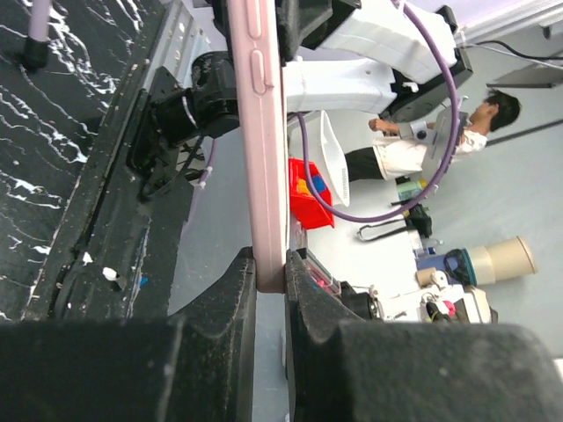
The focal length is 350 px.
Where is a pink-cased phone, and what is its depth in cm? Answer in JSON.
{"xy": [251, 17], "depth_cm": 9.3}
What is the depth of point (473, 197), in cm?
248.6
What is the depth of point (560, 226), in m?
2.217
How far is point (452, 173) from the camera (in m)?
2.615
